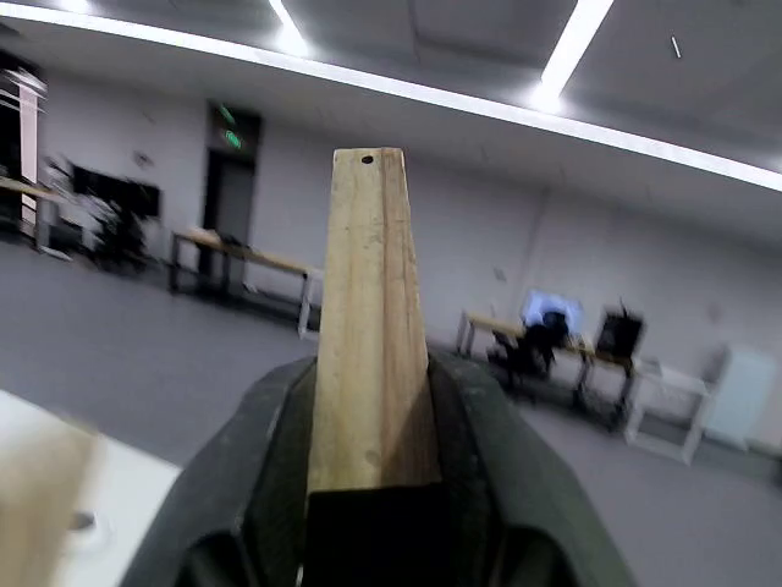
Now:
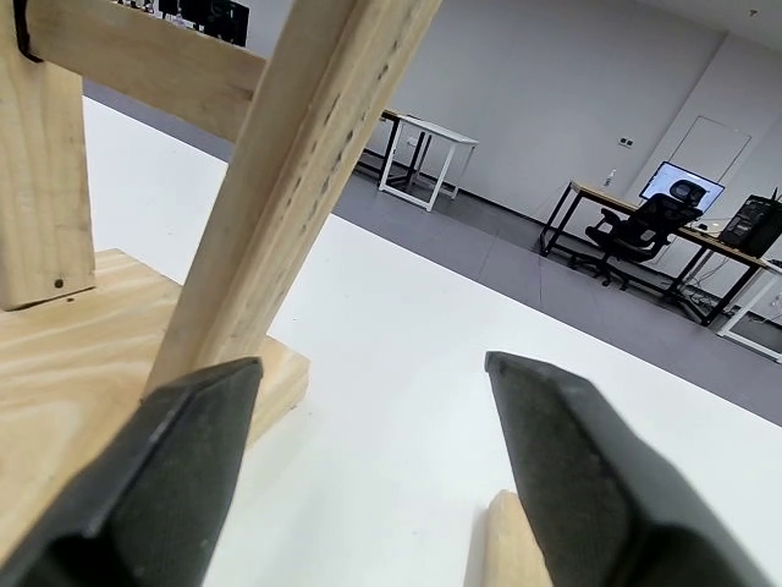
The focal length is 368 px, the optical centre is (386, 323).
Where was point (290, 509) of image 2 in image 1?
out of view
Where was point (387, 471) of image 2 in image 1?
out of view
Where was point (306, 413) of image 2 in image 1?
out of view
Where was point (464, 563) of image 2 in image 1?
out of view
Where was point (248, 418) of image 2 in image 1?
on the gripper
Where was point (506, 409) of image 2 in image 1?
on the gripper
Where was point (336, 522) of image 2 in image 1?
out of view
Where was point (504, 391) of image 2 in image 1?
on the gripper
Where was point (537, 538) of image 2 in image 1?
on the gripper
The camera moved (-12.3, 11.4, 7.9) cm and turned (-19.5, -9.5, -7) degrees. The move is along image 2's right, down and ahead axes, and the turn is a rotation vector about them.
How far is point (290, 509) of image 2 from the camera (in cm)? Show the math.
Same point in image 1: out of view, so can't triangulate
Estimated depth ≈ 16.3 cm
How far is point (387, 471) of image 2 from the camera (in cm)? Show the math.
Same point in image 1: out of view, so can't triangulate
Estimated depth ≈ 19.5 cm
